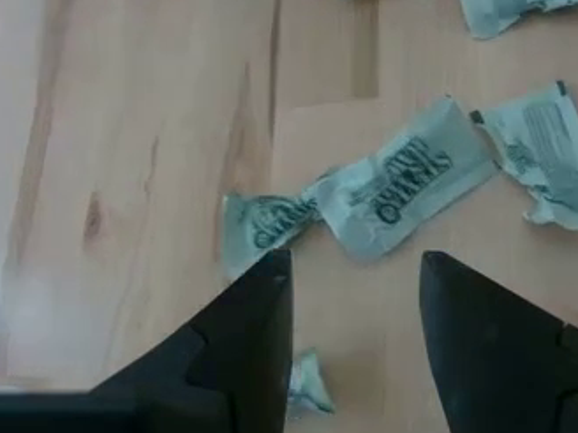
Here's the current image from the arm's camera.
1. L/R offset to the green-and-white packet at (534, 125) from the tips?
Right: 65 mm.
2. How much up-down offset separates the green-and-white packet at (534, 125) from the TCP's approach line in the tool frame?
Up: 7 mm.
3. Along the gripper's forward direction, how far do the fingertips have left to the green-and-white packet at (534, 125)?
Approx. 87 mm.
